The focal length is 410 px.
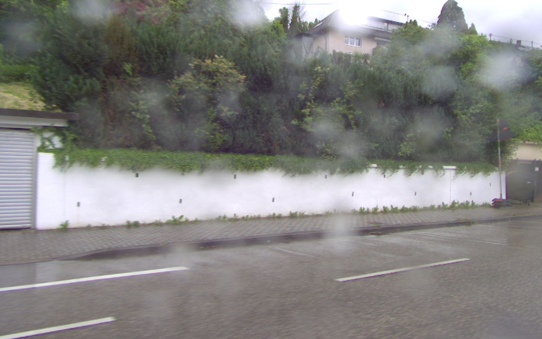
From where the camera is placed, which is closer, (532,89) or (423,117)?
(423,117)

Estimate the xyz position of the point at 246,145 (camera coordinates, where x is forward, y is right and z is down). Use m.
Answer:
(12.21, -0.75, -0.69)

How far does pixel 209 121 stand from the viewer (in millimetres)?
11294

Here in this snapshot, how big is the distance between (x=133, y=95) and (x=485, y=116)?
1461cm

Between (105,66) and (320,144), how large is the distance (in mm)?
6722

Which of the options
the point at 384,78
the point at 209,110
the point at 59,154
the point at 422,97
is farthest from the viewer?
the point at 422,97

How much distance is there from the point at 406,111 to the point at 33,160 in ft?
42.0

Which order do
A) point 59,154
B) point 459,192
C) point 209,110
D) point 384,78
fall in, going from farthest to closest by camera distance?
point 459,192 > point 384,78 > point 209,110 > point 59,154

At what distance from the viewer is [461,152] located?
57.4ft

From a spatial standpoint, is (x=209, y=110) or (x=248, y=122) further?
(x=248, y=122)

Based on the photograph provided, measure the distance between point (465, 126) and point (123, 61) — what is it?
1398 centimetres

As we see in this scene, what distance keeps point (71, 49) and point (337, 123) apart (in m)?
7.83

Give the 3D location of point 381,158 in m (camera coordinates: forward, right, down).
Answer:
(14.79, 3.87, -0.38)

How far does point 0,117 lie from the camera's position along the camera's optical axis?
338 inches

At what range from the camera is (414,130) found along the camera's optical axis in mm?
15957

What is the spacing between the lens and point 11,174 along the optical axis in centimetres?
880

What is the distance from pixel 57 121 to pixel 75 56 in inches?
59.1

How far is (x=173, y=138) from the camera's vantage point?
1076cm

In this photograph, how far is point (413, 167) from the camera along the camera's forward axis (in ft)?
51.4

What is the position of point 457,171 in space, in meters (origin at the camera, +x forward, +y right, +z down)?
(17.14, 7.47, 0.06)

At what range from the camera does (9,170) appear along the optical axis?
28.8 feet

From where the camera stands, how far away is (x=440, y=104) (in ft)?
54.6
